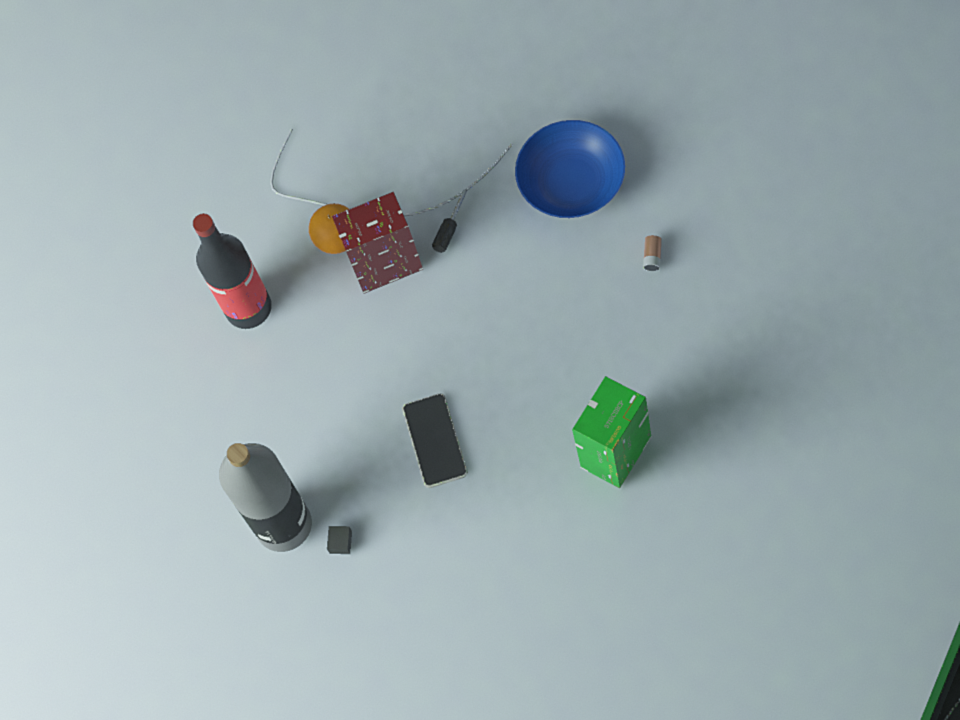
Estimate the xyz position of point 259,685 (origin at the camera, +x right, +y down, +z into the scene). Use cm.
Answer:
(-32.2, 47.6, 315.2)

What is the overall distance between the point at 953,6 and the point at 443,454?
43.07 inches

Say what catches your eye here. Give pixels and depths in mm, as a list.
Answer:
- phone [434, 440]: 3258 mm

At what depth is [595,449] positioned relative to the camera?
3.094 m

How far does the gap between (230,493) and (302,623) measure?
0.901 feet

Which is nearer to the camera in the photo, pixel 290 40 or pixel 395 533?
pixel 395 533

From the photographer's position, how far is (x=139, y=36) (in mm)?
3611

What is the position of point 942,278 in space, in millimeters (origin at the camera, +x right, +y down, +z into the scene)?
(701, -123, 3268)

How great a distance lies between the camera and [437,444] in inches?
128.15

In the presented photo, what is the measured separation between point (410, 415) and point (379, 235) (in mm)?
278

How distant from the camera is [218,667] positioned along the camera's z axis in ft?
10.401

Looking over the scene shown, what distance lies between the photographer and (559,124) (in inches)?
134.04

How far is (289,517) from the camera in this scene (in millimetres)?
3127

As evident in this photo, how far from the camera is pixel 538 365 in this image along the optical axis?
10.806 ft

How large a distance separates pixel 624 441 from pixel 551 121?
0.625m

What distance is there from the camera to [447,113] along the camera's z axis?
11.425 ft

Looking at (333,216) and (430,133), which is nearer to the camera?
(333,216)

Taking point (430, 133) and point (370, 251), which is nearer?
point (370, 251)
